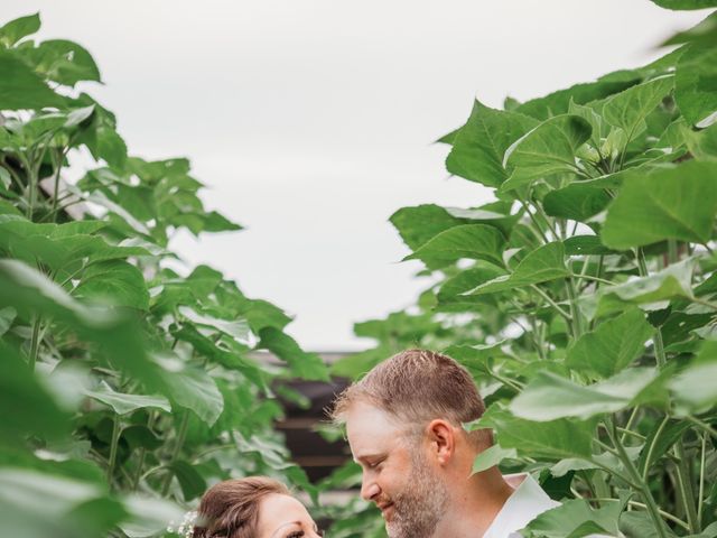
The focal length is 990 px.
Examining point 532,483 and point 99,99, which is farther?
point 99,99

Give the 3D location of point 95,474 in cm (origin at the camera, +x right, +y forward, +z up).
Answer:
(-14, 55, -11)

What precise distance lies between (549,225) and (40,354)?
1071 millimetres

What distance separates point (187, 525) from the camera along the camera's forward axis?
2.22m

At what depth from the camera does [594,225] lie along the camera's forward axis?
4.89 feet

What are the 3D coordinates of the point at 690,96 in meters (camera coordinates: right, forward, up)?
(0.40, 1.18, 0.21)

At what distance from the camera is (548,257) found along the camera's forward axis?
132 centimetres

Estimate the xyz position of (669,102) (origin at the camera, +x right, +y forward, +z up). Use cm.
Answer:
(77, 247, 41)

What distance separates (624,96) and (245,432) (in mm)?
1714

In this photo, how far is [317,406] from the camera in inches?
216

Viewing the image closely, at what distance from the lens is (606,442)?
210cm

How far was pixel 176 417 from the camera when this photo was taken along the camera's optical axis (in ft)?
8.23

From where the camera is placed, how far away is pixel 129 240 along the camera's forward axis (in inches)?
67.9

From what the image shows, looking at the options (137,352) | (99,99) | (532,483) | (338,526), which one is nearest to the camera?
(137,352)

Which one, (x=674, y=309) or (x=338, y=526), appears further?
(x=338, y=526)

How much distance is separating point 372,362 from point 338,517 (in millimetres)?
877

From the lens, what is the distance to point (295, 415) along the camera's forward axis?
612cm

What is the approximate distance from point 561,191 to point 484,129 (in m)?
0.16

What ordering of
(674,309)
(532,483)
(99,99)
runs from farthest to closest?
(99,99)
(532,483)
(674,309)

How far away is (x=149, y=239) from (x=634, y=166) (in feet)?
3.72

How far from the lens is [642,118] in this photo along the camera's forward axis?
141cm

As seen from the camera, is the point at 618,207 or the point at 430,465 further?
the point at 430,465

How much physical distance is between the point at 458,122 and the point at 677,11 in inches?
32.2
